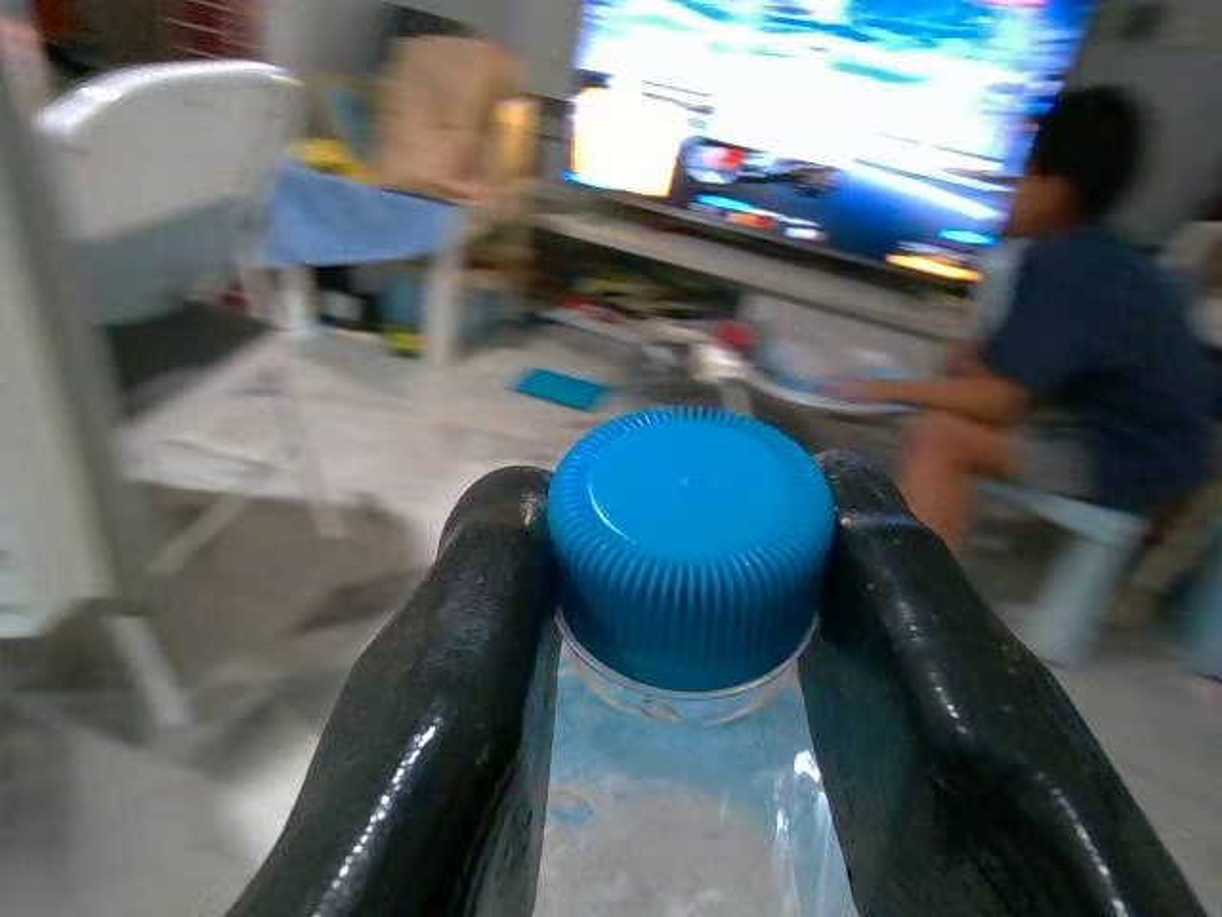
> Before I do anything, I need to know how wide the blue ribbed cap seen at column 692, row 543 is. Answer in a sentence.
I'd put it at 27 mm.
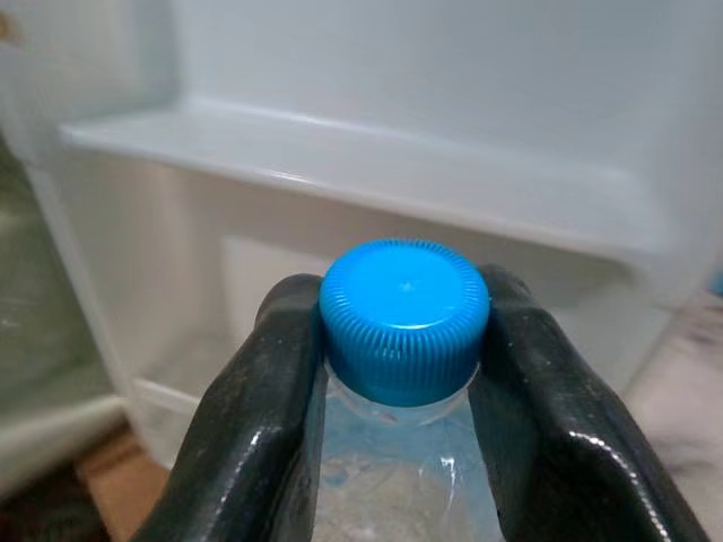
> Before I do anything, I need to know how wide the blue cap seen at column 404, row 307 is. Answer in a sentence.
I'd put it at 28 mm.
